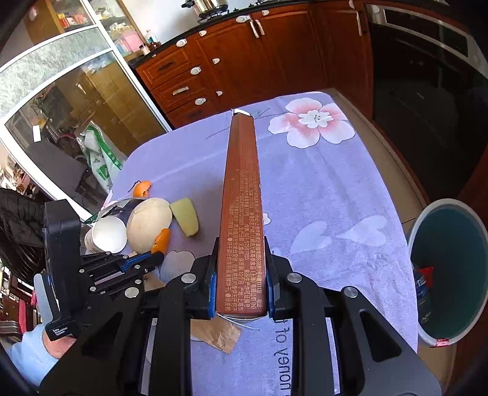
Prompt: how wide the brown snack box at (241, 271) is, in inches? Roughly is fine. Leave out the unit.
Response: 1

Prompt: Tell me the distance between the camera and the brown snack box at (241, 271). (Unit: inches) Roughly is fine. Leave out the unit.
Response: 3

